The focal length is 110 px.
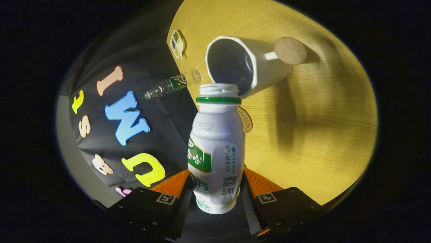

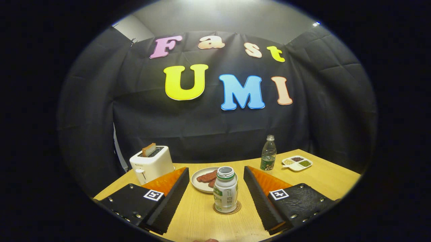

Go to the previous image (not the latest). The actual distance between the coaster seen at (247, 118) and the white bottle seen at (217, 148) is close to 210 millimeters.
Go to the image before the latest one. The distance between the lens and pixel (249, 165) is 399 millimeters.
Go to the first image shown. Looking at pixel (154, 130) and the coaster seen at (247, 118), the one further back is pixel (154, 130).
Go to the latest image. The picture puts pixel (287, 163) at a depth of 434 millimeters.
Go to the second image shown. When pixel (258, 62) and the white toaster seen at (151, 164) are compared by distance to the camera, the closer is the white toaster seen at (151, 164).
